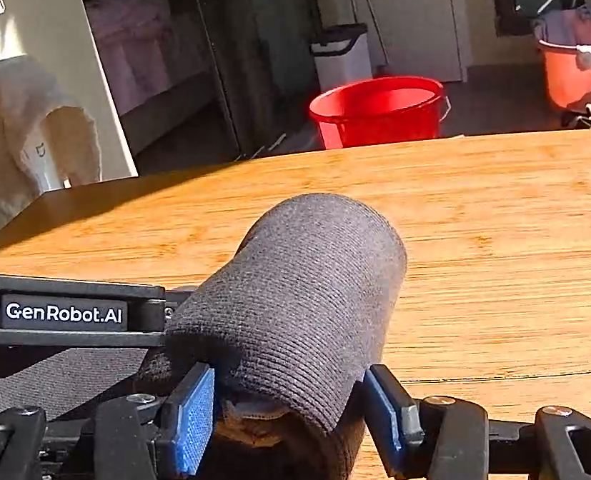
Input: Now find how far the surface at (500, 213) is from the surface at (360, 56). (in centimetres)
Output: 185.3 cm
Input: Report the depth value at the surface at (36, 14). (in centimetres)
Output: 82.1 cm
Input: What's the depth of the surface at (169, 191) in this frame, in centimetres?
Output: 44.8 cm
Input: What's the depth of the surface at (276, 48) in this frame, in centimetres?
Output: 216.5 cm
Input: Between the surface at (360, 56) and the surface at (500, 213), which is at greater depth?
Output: the surface at (360, 56)
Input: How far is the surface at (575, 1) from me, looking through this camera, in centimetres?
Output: 199.2 cm
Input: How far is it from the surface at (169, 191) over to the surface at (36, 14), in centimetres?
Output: 63.2 cm
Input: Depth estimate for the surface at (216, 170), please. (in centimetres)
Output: 46.3 cm
